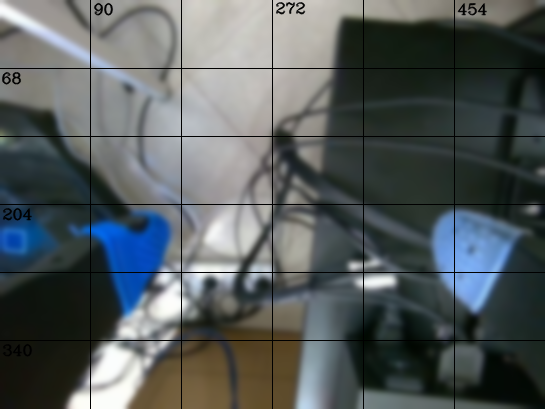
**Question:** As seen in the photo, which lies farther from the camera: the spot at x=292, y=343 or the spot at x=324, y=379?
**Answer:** the spot at x=292, y=343

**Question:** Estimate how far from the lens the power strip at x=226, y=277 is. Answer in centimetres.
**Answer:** about 82.1 cm

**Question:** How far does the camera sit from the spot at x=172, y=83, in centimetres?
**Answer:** about 78.5 cm

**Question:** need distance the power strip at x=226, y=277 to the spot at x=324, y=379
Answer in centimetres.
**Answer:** about 51.5 cm

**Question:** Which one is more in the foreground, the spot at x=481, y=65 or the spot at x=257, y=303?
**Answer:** the spot at x=481, y=65

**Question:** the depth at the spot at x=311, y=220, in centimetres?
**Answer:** about 80.4 cm

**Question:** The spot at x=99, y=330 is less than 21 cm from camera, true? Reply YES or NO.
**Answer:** YES

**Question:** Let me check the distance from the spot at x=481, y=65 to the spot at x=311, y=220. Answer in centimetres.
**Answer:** about 54.6 cm

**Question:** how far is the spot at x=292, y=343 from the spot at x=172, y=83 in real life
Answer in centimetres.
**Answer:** about 67.4 cm

